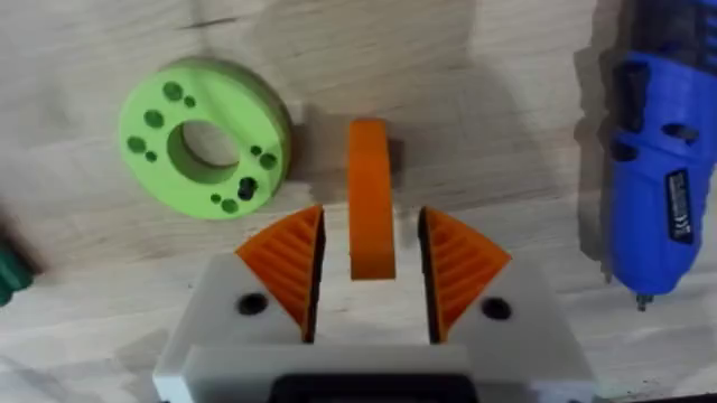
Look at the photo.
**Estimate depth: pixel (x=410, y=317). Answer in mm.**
316 mm

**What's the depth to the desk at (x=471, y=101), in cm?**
22.7 cm

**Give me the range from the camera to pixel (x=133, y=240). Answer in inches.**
10.8 in

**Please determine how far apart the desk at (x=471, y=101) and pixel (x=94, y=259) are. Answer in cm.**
26.8 cm

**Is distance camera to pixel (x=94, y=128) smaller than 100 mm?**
no

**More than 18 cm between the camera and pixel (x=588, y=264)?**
yes

